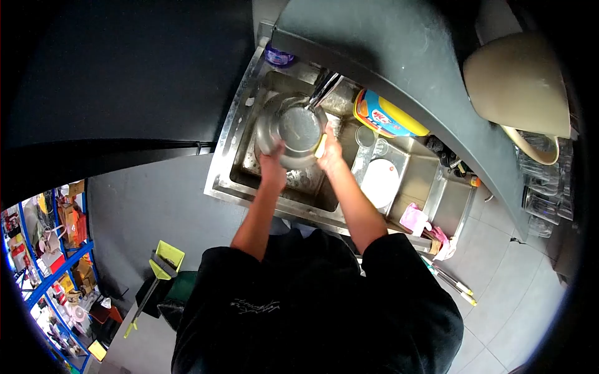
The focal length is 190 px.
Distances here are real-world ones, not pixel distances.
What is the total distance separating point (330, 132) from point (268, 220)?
306 millimetres

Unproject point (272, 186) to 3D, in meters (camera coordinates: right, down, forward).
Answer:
(-0.049, 0.006, 0.479)

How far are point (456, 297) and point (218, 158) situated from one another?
1440 mm

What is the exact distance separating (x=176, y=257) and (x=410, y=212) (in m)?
1.708

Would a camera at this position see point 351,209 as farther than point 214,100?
No

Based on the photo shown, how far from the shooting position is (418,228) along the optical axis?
789 millimetres

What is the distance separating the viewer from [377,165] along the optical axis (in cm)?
95.6

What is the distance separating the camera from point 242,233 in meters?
0.428

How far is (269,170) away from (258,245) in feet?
0.619

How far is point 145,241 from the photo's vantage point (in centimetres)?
120.4

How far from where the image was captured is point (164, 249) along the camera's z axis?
129.8 centimetres

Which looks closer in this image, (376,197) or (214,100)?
(214,100)

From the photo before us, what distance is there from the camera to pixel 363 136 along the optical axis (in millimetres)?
647

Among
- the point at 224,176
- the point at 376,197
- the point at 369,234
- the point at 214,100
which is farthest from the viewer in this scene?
the point at 376,197

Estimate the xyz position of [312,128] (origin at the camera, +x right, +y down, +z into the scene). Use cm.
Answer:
(5.6, -15.3, 51.5)

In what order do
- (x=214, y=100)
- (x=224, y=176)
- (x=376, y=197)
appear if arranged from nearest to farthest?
(x=214, y=100) < (x=224, y=176) < (x=376, y=197)

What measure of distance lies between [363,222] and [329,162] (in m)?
0.185

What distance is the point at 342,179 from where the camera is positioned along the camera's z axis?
1.598 ft

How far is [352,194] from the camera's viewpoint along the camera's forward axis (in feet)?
1.534

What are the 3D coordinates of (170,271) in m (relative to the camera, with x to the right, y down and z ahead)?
(-1.021, 0.730, 1.255)

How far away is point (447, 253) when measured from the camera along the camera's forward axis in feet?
2.816

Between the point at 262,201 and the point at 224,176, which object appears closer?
the point at 262,201

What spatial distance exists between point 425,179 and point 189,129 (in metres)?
1.051
